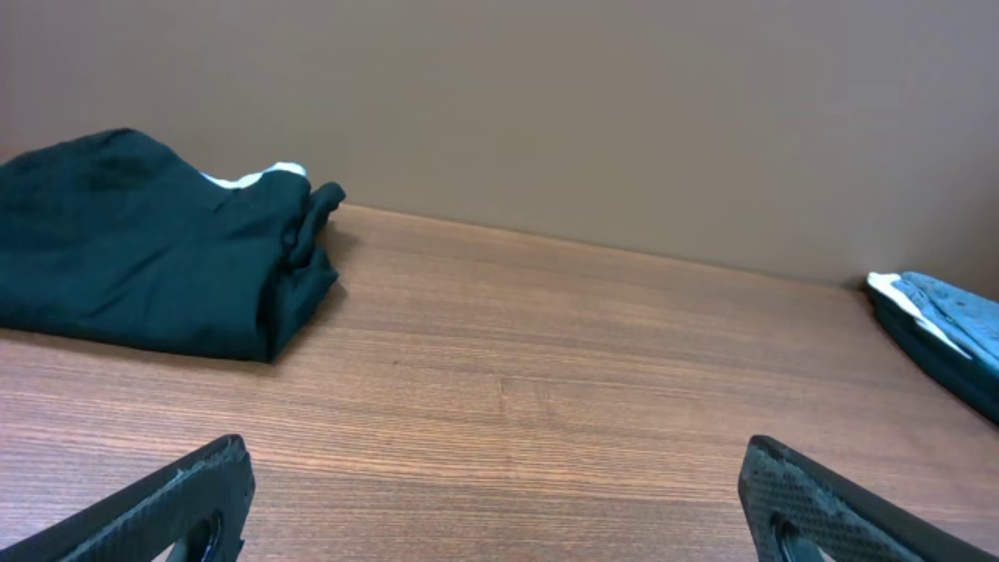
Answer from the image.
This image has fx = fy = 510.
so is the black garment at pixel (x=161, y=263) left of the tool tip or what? Yes.
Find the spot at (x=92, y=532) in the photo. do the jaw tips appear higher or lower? Higher.
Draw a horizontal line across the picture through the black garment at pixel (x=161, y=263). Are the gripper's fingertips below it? Yes.
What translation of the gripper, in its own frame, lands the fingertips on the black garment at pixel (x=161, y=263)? Left: 0.239 meters, down: 0.071 meters, forward: 0.252 meters.
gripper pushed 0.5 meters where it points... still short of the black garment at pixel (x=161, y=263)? No.
